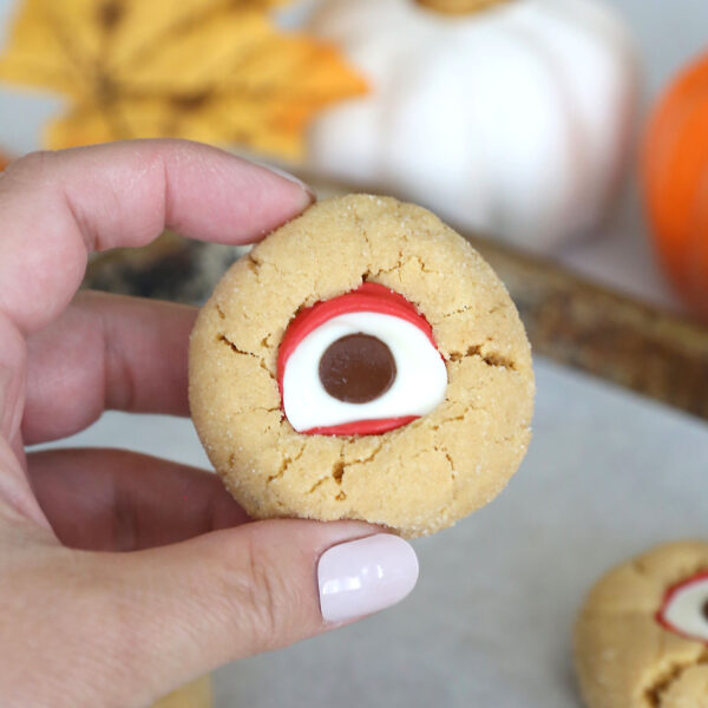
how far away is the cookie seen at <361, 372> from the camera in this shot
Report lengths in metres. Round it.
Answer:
0.22
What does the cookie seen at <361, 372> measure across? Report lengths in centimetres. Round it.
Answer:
6
